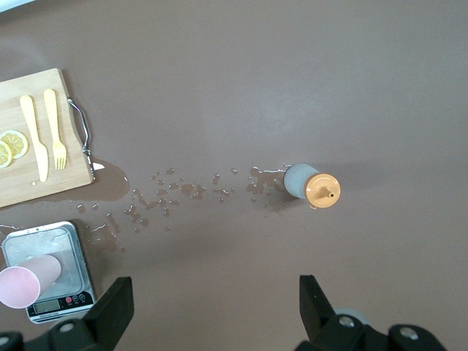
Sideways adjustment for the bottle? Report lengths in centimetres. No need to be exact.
My estimate is 13 centimetres right.
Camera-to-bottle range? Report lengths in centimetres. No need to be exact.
Roughly 43 centimetres.
